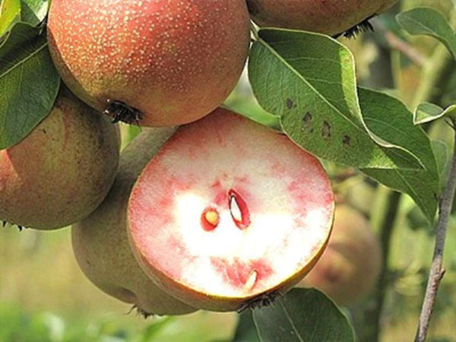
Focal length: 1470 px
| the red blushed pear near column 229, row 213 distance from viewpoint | 46 centimeters |
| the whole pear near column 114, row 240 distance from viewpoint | 49 centimeters |
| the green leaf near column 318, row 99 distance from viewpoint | 45 centimeters |
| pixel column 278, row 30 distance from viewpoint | 45 centimeters |
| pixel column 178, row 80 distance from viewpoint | 43 centimeters |
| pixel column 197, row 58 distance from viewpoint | 43 centimeters |
